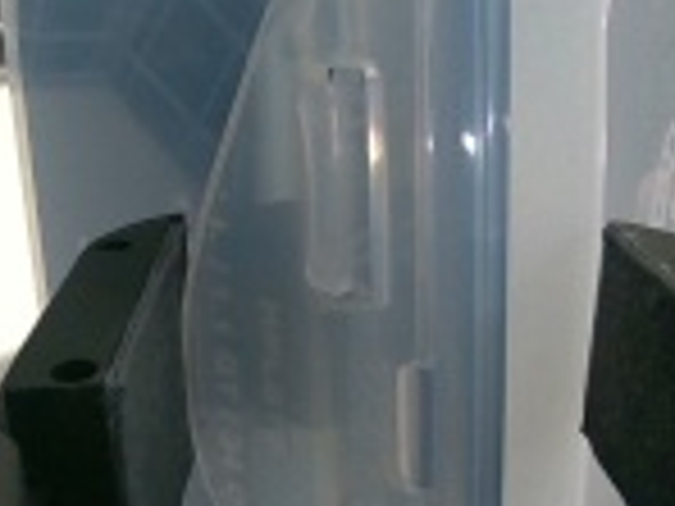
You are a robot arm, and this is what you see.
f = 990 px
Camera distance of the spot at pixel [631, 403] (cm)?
10.6

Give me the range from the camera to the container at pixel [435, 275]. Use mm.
112

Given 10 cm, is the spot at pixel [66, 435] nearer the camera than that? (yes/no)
yes

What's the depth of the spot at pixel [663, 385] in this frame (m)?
0.098

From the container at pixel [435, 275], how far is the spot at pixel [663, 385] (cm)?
2.7

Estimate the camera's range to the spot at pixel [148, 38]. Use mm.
140

